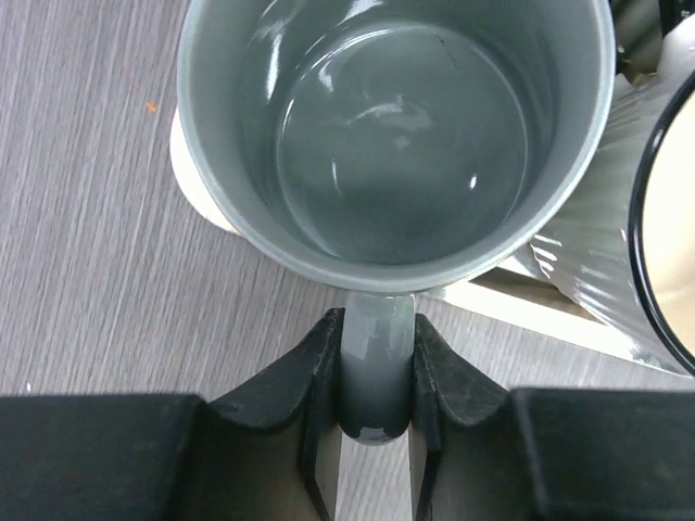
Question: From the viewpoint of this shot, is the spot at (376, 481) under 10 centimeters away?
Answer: No.

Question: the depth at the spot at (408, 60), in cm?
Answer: 14 centimeters.

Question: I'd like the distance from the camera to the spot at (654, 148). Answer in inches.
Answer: 4 inches.

